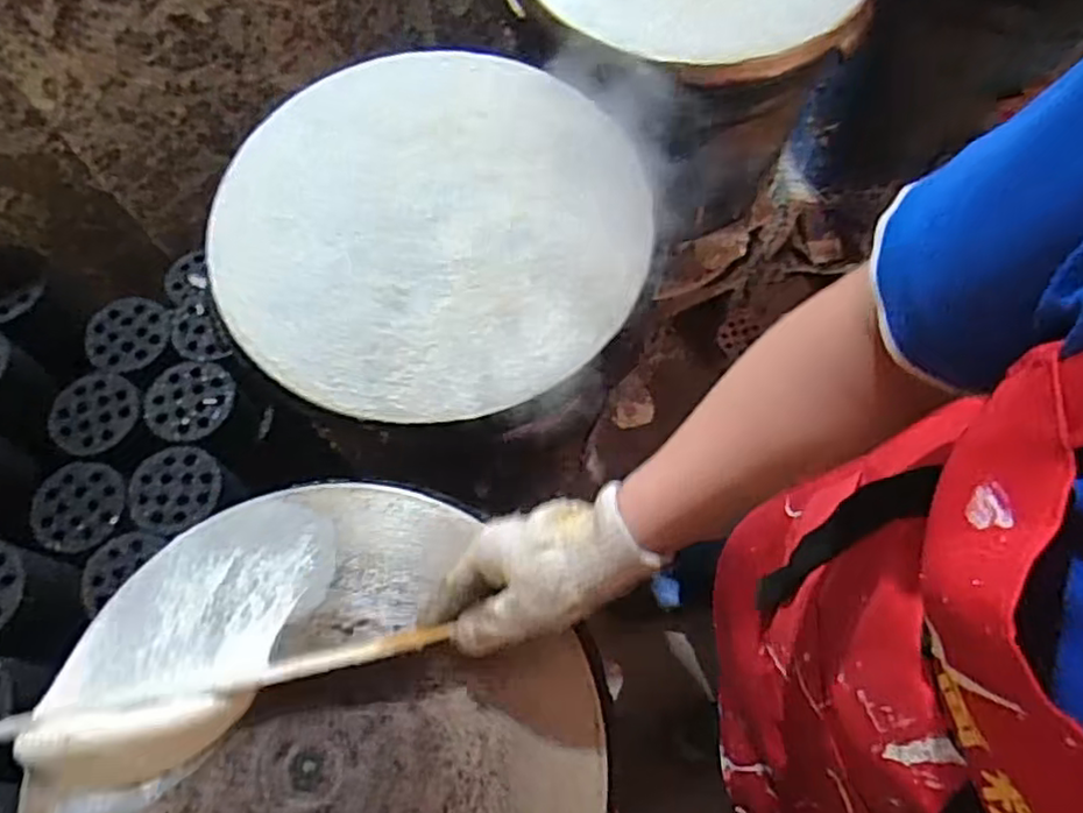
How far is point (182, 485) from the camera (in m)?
0.820
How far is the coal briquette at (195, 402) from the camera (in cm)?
90.1
